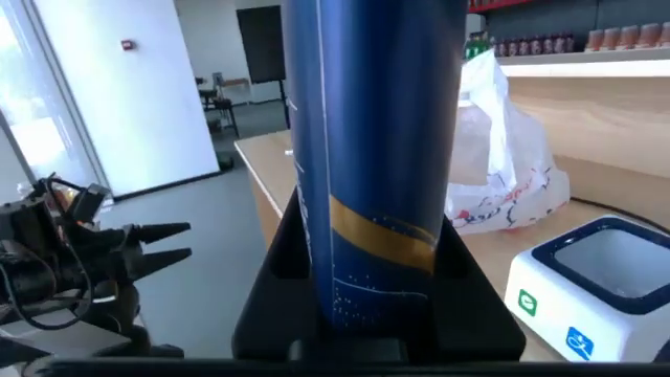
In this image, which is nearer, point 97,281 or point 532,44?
point 97,281

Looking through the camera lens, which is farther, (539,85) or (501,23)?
(501,23)

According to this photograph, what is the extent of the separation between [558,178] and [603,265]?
16.5 centimetres

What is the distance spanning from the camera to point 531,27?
1908mm

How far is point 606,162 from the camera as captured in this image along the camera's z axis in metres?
0.536

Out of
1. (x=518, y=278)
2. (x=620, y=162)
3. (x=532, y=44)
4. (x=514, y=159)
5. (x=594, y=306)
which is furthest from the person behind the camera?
(x=532, y=44)

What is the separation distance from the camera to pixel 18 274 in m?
0.381

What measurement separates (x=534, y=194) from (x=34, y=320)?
583mm

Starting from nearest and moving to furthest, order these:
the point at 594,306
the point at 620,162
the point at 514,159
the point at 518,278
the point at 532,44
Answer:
the point at 594,306 < the point at 518,278 < the point at 514,159 < the point at 620,162 < the point at 532,44

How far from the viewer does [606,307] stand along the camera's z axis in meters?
0.220

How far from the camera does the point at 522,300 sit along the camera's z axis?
0.278m

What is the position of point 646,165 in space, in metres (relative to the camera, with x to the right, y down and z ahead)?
(0.451, -0.033, 0.484)

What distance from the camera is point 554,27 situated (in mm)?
1815

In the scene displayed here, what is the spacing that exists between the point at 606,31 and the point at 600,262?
1.853 m

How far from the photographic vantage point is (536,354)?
0.260 meters

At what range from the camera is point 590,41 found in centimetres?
160.0

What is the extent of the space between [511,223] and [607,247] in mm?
115

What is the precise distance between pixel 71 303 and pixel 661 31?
2.128 m

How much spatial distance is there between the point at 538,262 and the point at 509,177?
13.0 centimetres

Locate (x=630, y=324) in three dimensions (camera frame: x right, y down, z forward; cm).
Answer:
(18.4, 8.4, 20.8)

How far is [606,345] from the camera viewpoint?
8.47 inches

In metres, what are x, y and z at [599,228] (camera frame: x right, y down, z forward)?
(0.214, 0.032, 0.270)

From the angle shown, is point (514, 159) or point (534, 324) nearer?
point (534, 324)
